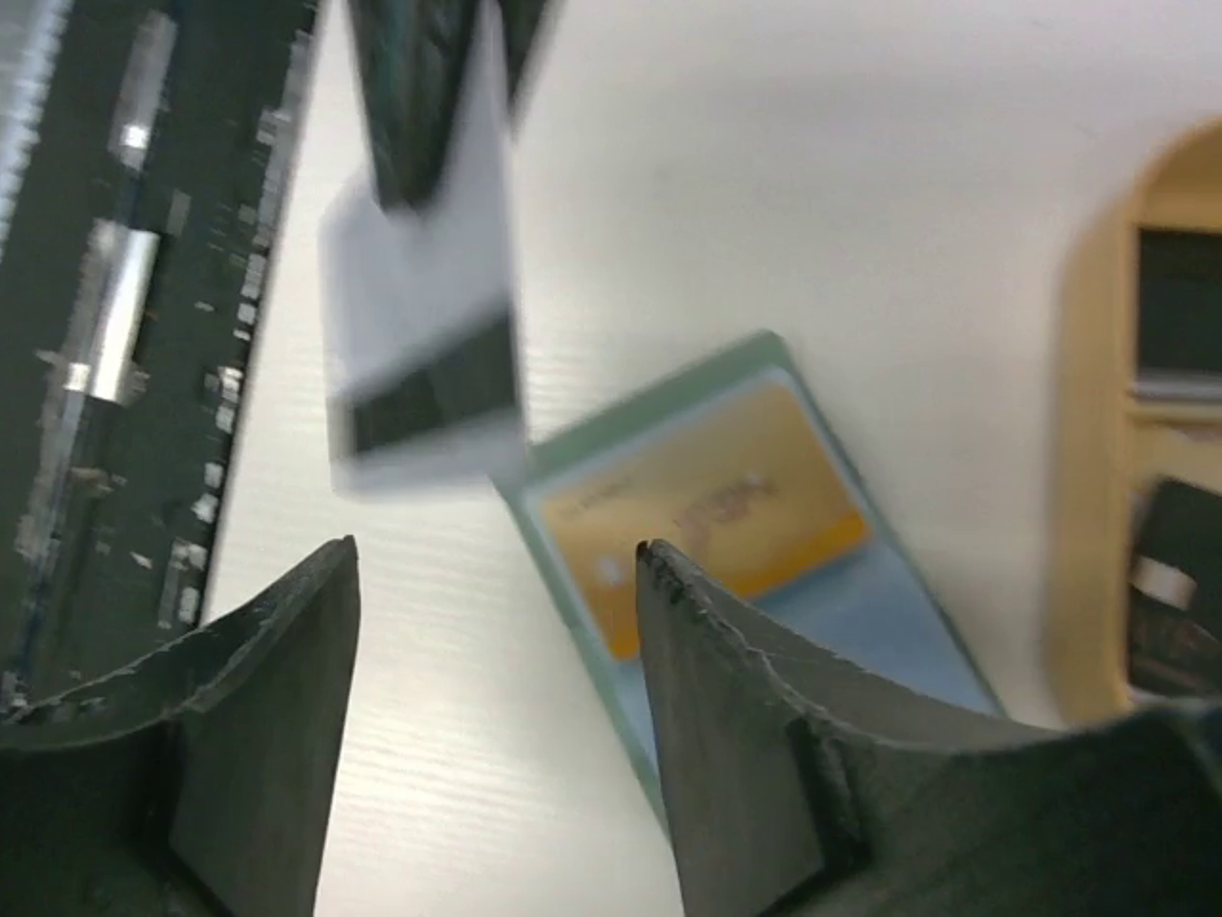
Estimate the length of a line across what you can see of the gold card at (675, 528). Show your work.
True span ≈ 8.7 cm
Edge pixels: (573, 580), (827, 452)
Span in pixels = √((827 - 573)² + (580 - 452)²) = 284 px
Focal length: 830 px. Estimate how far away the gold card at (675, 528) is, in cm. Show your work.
Distance = focal length × true span / span in pixels = 830 × 8.7 / 284 = 25.4 cm
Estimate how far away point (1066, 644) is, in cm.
22.5
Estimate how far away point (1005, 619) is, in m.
0.243
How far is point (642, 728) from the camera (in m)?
0.246
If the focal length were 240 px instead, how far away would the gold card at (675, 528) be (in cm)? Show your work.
Distance = focal length × true span / span in pixels = 240 × 8.7 / 284 = 7.4 cm
